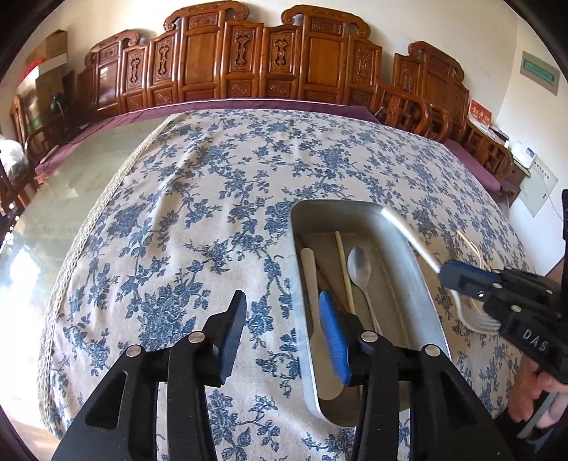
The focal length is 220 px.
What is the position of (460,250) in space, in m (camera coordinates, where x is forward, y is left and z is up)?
(0.278, -0.298, -0.015)

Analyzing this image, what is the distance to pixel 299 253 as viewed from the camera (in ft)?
0.80

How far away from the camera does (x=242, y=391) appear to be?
0.15 m

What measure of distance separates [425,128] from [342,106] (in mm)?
535

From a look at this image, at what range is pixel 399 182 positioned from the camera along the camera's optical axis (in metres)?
0.37

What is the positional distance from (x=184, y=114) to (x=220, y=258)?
528 mm

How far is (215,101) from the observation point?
38.04 inches

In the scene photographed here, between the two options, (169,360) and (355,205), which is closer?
(169,360)

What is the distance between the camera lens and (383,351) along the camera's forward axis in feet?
0.22

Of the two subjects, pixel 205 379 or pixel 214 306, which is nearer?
pixel 205 379

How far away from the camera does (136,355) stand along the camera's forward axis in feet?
0.20

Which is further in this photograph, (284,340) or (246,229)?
(246,229)

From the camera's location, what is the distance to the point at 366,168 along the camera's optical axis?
39.1 cm

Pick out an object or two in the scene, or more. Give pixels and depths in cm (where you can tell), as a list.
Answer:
- white plastic knife [312,294]: 20.7 cm
- metal spoon [360,266]: 22.7 cm
- metal tray [393,251]: 22.7 cm
- fork [476,319]

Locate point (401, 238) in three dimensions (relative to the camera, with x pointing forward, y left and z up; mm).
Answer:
(209, -126, 3)

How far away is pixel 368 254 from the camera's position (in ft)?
0.83

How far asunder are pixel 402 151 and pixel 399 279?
427 millimetres

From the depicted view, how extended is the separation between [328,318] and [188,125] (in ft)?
1.77
